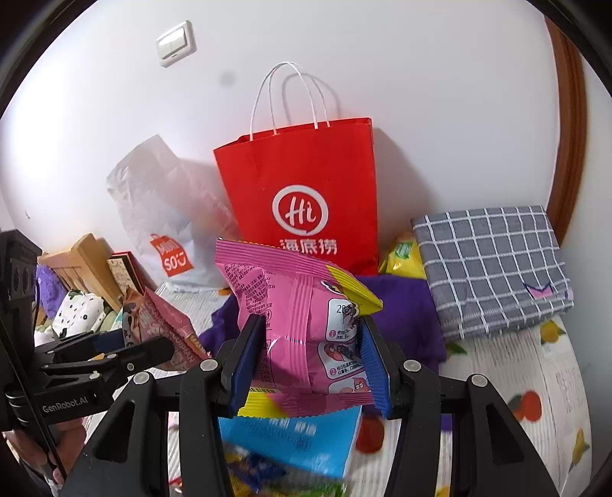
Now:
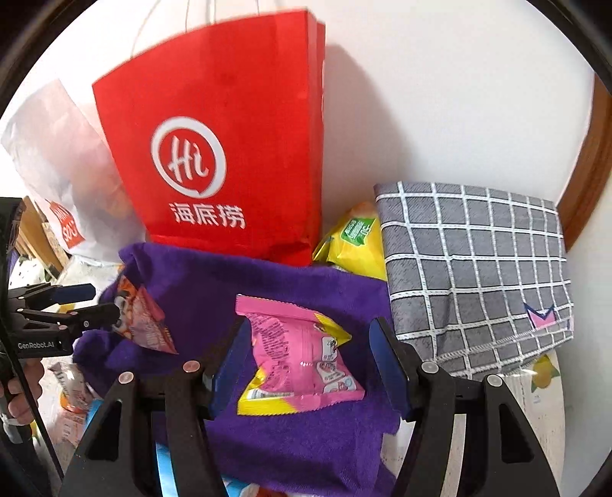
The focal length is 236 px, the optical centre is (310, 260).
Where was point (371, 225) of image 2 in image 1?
[412, 246]
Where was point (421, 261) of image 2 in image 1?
[445, 263]
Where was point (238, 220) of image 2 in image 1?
[332, 249]
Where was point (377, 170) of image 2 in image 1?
[410, 208]
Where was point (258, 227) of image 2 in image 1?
[345, 252]
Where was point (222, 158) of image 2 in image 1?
[325, 210]
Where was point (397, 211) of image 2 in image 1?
[427, 234]
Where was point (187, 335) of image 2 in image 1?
hidden
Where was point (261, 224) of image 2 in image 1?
[347, 251]
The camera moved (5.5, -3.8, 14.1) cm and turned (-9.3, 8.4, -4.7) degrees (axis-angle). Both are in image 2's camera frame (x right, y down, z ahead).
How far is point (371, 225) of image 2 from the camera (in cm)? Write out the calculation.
Same point in image 1: (412, 246)
Lens distortion: too large to triangulate
Depth ≈ 26.7 cm
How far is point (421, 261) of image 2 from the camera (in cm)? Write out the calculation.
Same point in image 1: (445, 263)
Lens distortion: too large to triangulate
Depth ≈ 22.3 cm
